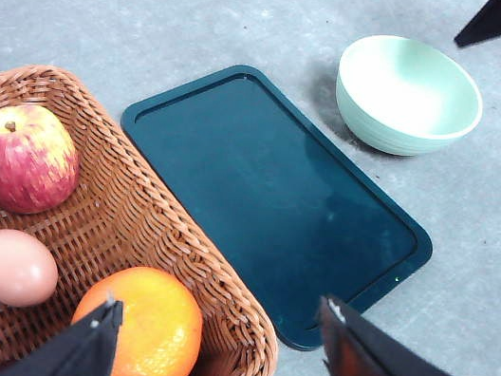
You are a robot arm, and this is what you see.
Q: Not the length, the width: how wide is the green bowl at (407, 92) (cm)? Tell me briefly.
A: I'd say 13.9 centimetres.
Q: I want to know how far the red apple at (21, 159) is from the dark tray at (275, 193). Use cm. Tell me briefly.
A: Just about 20.6 centimetres.
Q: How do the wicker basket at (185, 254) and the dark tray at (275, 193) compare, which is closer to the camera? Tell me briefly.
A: That would be the wicker basket.
